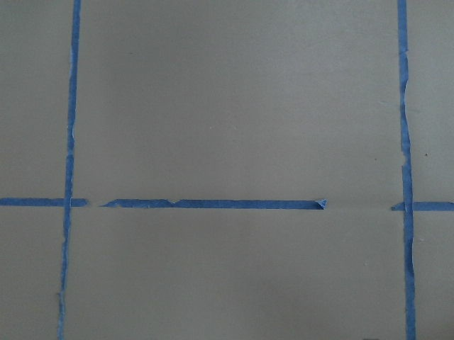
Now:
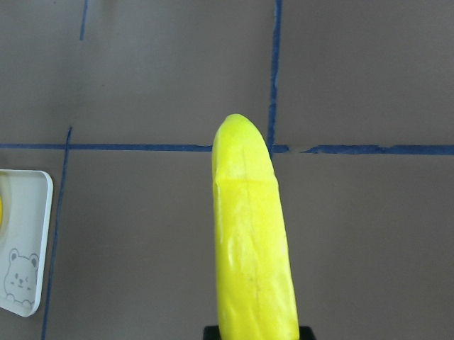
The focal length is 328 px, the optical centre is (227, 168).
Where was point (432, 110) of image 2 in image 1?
[209, 169]
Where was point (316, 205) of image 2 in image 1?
[115, 258]
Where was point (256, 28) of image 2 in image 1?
[50, 72]
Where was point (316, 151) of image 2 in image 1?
[113, 205]
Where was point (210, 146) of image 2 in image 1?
[1, 199]
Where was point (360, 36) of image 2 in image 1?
[151, 95]
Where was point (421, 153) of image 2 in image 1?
[201, 207]
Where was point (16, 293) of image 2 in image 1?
out of view
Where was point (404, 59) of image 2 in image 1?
[188, 121]
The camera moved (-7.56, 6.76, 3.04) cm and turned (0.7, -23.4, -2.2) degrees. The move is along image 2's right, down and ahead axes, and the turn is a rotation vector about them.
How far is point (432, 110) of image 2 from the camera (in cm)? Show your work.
Same point in image 1: (209, 169)
Lens distortion: small
With the camera's turn undone = (209, 169) rotated by (-0.7, 23.4, 2.2) degrees = (348, 175)
Disparity in x = 348 - 432 = -84 px
Pixels from centre = 348 - 227 = 121 px
Depth = (focal length * move right - pixels from centre * move ahead) / disparity = (328 * (-7.56) - 121 * 3.04) / (-84) = (-2479.68 - 367.84) / (-84) = -2847.52 / (-84) = 33.9 cm
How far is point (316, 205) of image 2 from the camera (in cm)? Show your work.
Same point in image 1: (115, 258)
Lens distortion: small
With the camera's turn undone = (115, 258) rotated by (-0.7, 23.4, 2.2) degrees = (250, 256)
Disparity in x = 250 - 316 = -66 px
Pixels from centre = 250 - 227 = 23 px
Depth = (focal length * move right - pixels from centre * move ahead) / disparity = (328 * (-7.56) - 23 * 3.04) / (-66) = (-2479.68 - 69.92) / (-66) = -2549.6 / (-66) = 38.6 cm
